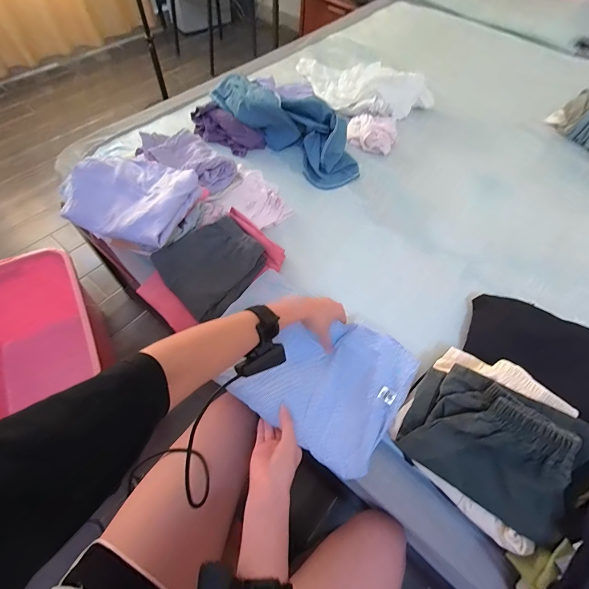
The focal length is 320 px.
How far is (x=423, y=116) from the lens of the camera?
0.961 metres

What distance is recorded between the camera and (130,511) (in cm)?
48.0

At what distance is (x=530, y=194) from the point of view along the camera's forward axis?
81.6cm

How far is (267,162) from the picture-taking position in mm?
843

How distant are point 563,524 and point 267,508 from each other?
13.69 inches

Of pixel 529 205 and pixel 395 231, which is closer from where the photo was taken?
pixel 395 231

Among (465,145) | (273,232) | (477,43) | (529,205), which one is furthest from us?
(477,43)

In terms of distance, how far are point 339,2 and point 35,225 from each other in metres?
1.888

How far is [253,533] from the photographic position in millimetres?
384

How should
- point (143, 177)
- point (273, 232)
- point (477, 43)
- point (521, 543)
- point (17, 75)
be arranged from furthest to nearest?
point (17, 75), point (477, 43), point (273, 232), point (143, 177), point (521, 543)

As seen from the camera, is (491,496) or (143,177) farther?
(143,177)

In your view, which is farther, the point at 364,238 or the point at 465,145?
the point at 465,145

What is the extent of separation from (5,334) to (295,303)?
112.2cm

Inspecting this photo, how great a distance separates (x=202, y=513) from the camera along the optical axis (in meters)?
0.481

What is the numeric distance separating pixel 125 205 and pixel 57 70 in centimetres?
204.1

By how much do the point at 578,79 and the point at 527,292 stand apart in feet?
4.827

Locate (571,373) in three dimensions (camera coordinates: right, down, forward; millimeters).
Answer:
(426, 122, 499)

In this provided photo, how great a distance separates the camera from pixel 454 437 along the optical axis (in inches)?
16.73

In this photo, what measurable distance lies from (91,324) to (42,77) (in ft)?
5.612

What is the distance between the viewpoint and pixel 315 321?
492 millimetres

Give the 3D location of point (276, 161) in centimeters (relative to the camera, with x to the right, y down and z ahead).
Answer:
(-4.7, -34.4, 84.2)

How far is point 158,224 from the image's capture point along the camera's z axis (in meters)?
0.546

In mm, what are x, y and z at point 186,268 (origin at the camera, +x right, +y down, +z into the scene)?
(-197, -48, 593)
